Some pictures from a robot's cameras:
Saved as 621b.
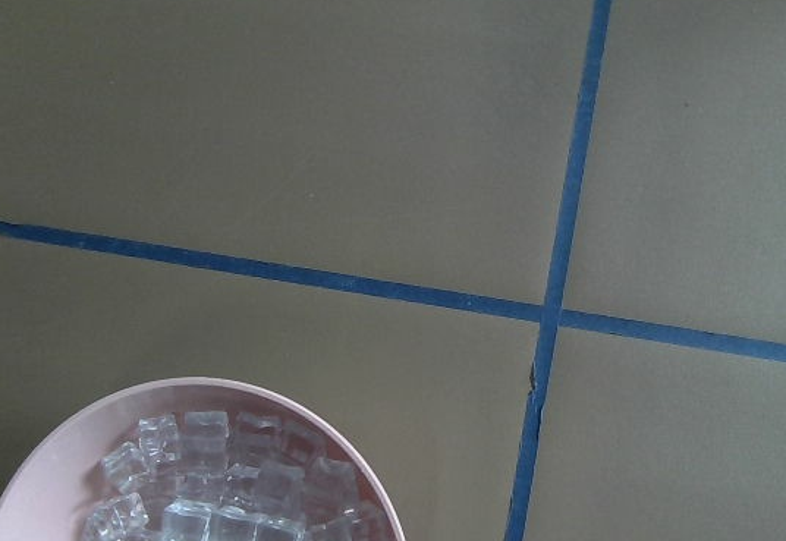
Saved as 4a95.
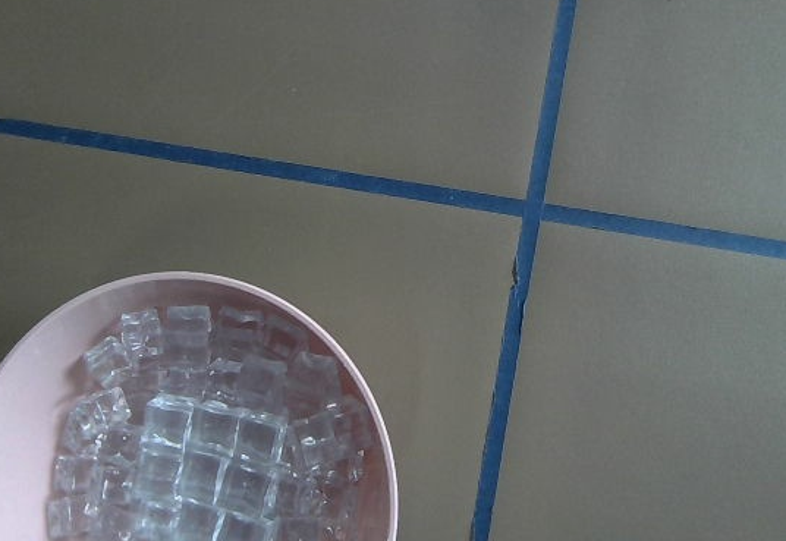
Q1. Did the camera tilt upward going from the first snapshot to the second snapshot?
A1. no

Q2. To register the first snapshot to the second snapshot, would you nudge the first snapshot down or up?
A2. up

